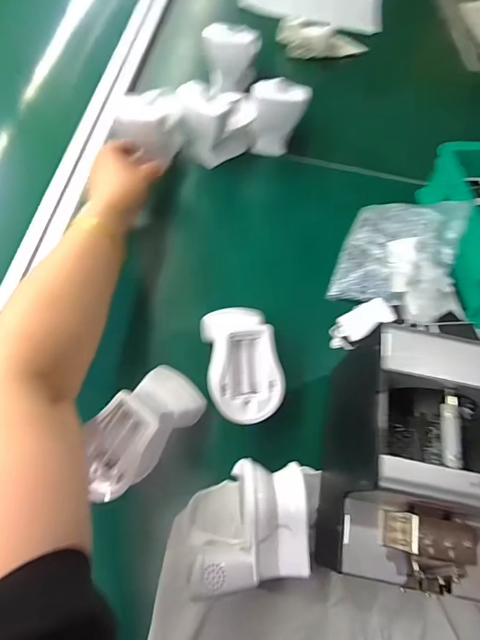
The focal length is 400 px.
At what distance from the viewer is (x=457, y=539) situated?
0.286 metres

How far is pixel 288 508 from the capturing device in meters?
0.329

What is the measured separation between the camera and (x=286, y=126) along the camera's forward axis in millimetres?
525

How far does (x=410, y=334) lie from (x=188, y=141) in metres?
0.392

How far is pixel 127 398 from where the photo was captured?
32.5 centimetres

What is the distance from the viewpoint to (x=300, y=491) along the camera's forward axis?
33.2 centimetres

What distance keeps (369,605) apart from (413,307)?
299 mm

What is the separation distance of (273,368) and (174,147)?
341 millimetres

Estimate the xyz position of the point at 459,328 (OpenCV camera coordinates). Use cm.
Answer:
(25.6, 1.0, 46.2)

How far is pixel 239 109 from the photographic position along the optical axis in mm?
508

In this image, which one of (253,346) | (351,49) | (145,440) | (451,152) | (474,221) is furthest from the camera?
(351,49)

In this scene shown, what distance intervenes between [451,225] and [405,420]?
22.8cm

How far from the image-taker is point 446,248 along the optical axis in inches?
17.40

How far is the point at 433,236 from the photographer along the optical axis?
450 mm

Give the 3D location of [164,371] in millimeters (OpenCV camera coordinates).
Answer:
(-76, 52, 400)

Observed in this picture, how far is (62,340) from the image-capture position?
0.296 metres

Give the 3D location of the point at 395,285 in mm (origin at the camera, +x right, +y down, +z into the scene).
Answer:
(185, -41, 472)

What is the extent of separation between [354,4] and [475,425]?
75.2cm

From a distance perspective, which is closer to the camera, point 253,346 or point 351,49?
point 253,346

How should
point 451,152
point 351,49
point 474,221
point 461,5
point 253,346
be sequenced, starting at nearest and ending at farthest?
1. point 253,346
2. point 474,221
3. point 451,152
4. point 351,49
5. point 461,5

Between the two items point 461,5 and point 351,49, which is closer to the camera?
point 351,49

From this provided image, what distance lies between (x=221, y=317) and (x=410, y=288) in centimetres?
22.3
